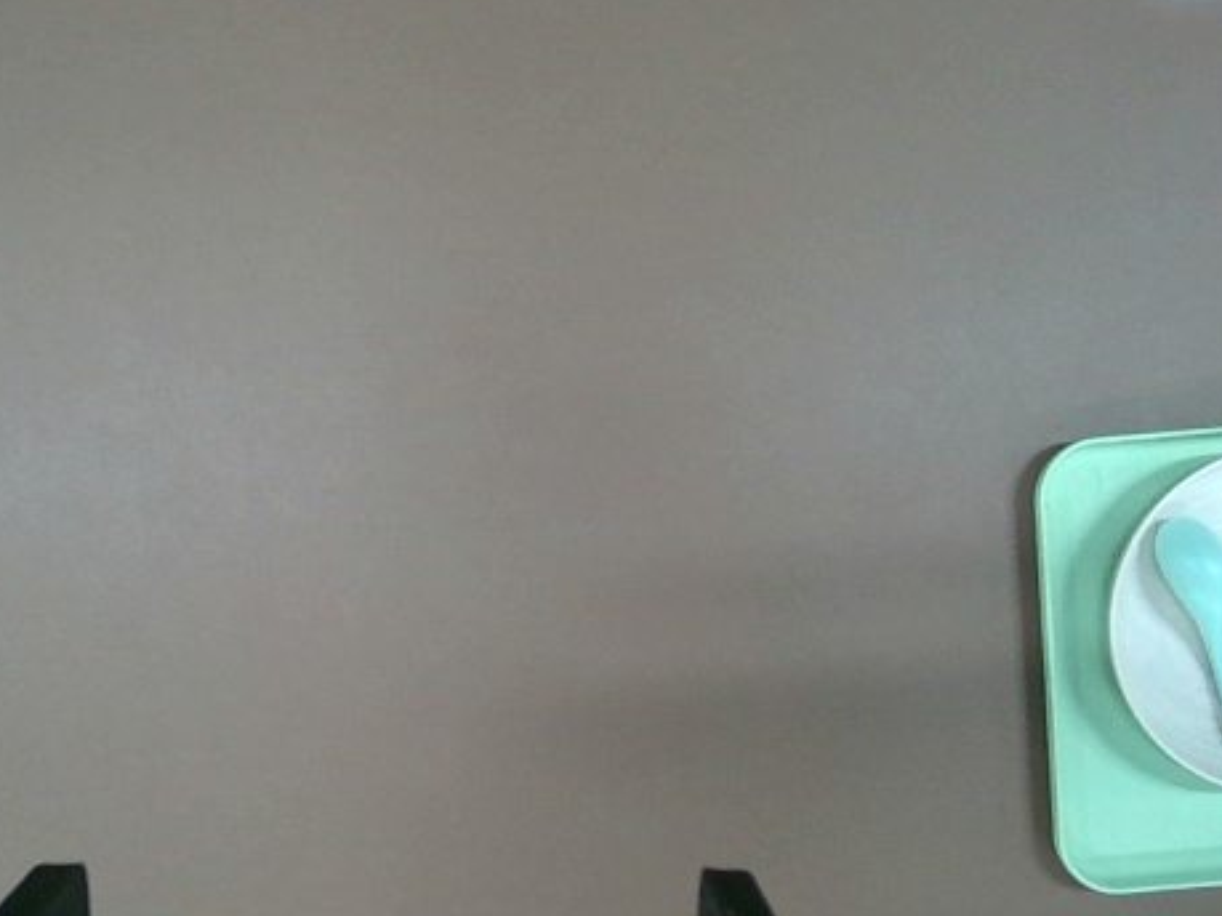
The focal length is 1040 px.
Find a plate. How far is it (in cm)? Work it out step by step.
Pixel: (1167, 672)
Endpoints: (1204, 467), (1204, 778)
Span in pixels = 778 - 467 = 311 px
True span ≈ 17.8 cm
Depth = focal length · true span / span in pixels = 1040 · 17.8 / 311 = 59.5 cm
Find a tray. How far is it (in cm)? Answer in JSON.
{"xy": [1082, 698], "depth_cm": 59.5}
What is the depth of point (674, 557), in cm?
59.5
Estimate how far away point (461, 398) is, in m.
0.59
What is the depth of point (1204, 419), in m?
0.59
